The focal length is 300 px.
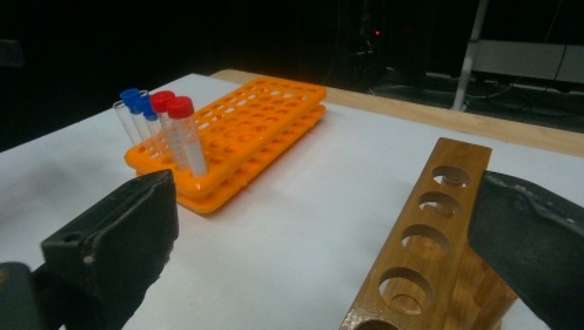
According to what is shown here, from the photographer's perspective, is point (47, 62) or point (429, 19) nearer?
point (47, 62)

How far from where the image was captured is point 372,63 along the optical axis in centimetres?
191.5

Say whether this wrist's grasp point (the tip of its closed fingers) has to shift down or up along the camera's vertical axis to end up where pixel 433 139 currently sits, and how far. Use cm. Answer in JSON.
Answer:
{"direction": "up", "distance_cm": 3.8}

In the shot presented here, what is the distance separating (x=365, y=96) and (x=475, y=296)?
39.7cm

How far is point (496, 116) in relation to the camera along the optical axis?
5.115ft

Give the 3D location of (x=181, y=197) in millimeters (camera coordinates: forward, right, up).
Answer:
(292, -108, -32)

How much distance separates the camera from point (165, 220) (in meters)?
0.078

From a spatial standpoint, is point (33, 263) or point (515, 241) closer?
point (515, 241)

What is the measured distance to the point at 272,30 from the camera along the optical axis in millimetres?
1690

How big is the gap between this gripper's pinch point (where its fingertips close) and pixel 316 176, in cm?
22.4

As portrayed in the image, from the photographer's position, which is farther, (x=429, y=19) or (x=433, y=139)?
(x=429, y=19)

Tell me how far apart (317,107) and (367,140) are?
3.35 inches

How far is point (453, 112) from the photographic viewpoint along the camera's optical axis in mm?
462

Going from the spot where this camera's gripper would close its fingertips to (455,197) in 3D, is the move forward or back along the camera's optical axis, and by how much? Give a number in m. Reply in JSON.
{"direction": "forward", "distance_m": 0.059}

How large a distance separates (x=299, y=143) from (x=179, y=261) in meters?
0.204

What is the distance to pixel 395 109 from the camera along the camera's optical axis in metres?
0.484

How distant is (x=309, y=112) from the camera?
38.4cm

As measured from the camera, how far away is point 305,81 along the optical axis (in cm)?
178.7

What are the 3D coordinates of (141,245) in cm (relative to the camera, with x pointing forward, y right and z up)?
(6.8, -3.4, -1.9)

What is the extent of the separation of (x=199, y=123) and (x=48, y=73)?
812 millimetres

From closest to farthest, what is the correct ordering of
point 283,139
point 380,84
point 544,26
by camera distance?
point 283,139, point 544,26, point 380,84

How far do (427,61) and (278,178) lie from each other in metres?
1.507

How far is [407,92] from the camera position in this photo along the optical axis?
1.879 meters

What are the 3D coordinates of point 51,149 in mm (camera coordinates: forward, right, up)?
(443, -358, 23)

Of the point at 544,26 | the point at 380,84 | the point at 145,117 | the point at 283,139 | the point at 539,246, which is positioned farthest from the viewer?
the point at 380,84

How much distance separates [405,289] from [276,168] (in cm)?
19.7

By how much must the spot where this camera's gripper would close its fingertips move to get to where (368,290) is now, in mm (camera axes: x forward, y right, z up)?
(20, 25, -49)
